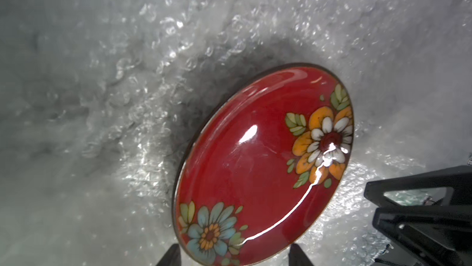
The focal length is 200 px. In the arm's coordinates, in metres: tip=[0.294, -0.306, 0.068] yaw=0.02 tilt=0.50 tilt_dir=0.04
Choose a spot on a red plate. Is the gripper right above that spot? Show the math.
Red plate: at (267, 160)
Where the gripper would land: (198, 197)
Offset right in the picture ≈ 0.055 m
Offset up in the picture ≈ 0.009 m
Picture right, in the arm's axes = (cos(yaw), sin(yaw)) = (cos(0.02), sin(0.02)) = (1.000, 0.020)
Picture up, in the arm's axes = (-sin(yaw), cos(yaw)) = (-0.020, 1.000)
Move = offset right × picture right + offset up × picture up = 0.055 × (1.000, 0.020) + 0.009 × (-0.020, 1.000) = (0.055, 0.010) m
New position = tip + move = (0.294, -0.306) + (0.055, 0.010) = (0.349, -0.296) m
Length of the move = √(0.055² + 0.010²) = 0.056 m
Lined up (within 0.02 m)? 0.056 ≥ 0.02, so no
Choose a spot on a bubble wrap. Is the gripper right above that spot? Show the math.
Bubble wrap: at (92, 54)
Where the gripper would land: (198, 197)
Offset right in the picture ≈ -0.038 m
Offset up in the picture ≈ 0.081 m
Picture right, in the arm's axes = (cos(yaw), sin(yaw)) = (cos(0.02), sin(0.02)) = (1.000, 0.020)
Picture up, in the arm's axes = (-sin(yaw), cos(yaw)) = (-0.020, 1.000)
Move = offset right × picture right + offset up × picture up = -0.038 × (1.000, 0.020) + 0.081 × (-0.020, 1.000) = (-0.040, 0.080) m
New position = tip + move = (0.294, -0.306) + (-0.040, 0.080) = (0.254, -0.226) m
Length of the move = √((-0.040)² + 0.080²) = 0.089 m
Lined up (within 0.02 m)? 0.089 ≥ 0.02, so no
